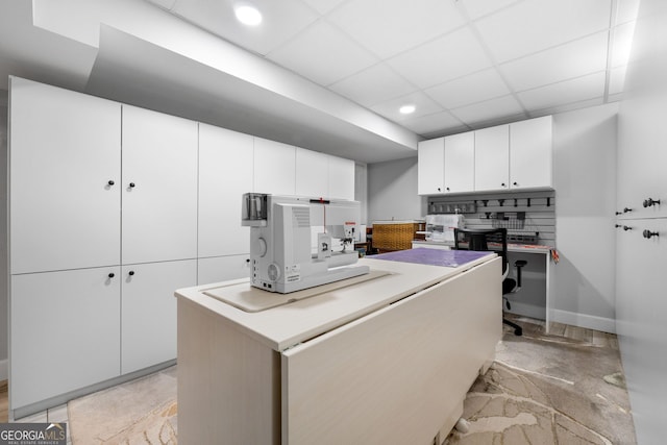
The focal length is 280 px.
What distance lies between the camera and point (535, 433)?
1591mm

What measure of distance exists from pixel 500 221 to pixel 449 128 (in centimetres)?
145

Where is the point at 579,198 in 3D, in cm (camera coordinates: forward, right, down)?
(324, 282, -27)

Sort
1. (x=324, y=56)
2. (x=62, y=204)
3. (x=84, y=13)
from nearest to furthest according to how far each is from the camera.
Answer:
1. (x=84, y=13)
2. (x=62, y=204)
3. (x=324, y=56)

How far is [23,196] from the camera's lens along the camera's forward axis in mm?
1719

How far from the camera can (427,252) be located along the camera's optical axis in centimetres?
230

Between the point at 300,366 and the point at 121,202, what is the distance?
2.08 m

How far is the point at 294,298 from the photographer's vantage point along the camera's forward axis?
41.2 inches

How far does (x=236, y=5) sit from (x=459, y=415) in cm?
277

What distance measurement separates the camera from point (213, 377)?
0.95m

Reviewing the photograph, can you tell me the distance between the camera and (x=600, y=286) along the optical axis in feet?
10.2

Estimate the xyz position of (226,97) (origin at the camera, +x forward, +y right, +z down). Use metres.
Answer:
(2.50, -0.94, -1.10)

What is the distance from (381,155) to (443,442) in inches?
151

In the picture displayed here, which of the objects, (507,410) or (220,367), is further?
(507,410)

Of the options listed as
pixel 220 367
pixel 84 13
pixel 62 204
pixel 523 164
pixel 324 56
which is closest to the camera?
pixel 220 367

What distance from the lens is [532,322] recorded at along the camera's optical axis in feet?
11.1

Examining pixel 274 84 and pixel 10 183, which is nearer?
pixel 10 183

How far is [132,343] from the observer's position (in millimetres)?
2123

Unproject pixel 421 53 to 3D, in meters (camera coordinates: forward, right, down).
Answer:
(2.25, 0.70, -1.34)

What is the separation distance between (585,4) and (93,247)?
3547mm

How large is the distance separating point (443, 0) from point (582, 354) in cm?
308

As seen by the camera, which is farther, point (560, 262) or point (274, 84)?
point (560, 262)

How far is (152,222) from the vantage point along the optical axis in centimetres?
222
